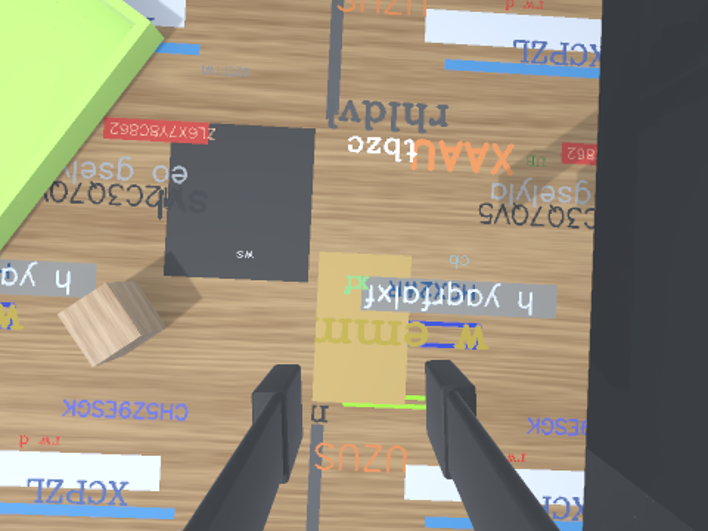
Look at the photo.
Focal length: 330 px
Estimate the camera's range to pixel (705, 446).

Around 31.6 centimeters.

From pixel (80, 9), how far is the block located at (111, 322)?

About 22.8 centimeters, straight-line.

What is the distance between the camera and pixel (642, 403)?

The camera is 38.7 centimeters from pixel (642, 403).

How far off is pixel (235, 341) from pixel (254, 120)?

I get 16.4 centimeters.

